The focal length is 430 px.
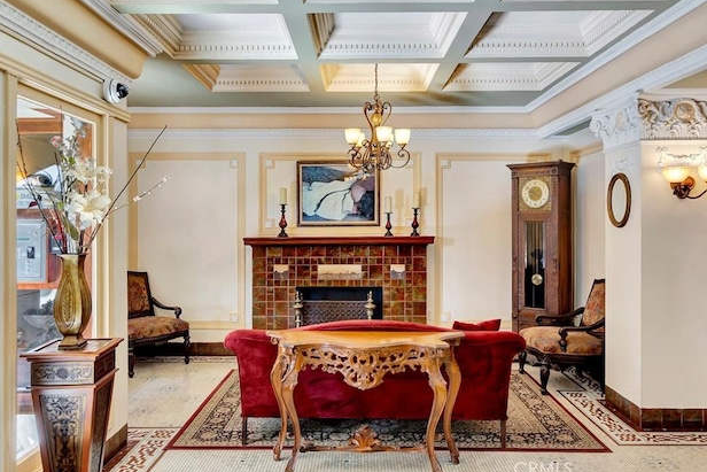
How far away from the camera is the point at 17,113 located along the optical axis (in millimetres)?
2085

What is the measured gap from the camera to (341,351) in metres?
2.46

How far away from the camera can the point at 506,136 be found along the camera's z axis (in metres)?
5.21

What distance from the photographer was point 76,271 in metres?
2.12

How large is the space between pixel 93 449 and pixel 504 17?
3668 mm

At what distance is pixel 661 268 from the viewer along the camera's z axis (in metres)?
3.17

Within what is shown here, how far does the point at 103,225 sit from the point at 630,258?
3.73 metres

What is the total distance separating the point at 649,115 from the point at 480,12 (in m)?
1.53

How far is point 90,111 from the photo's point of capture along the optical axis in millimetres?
2611

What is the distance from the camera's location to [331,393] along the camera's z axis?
2.89 metres

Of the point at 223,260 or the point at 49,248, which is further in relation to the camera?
the point at 223,260

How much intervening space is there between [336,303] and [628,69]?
144 inches

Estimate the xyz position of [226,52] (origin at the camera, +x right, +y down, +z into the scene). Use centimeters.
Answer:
(-103, -149, 352)

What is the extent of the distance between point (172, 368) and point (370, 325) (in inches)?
117

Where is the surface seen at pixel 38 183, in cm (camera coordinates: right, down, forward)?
(-162, -27, 225)

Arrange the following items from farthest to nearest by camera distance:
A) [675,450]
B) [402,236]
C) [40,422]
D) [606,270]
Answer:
[402,236] > [606,270] > [675,450] > [40,422]

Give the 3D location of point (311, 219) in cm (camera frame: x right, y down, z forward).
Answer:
(-50, -19, 524)

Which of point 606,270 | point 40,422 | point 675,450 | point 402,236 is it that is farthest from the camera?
point 402,236

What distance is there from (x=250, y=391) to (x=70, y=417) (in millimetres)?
1101

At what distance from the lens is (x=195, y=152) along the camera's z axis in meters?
5.24

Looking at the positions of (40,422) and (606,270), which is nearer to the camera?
(40,422)

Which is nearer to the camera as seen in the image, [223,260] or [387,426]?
[387,426]

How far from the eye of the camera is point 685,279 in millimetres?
3172
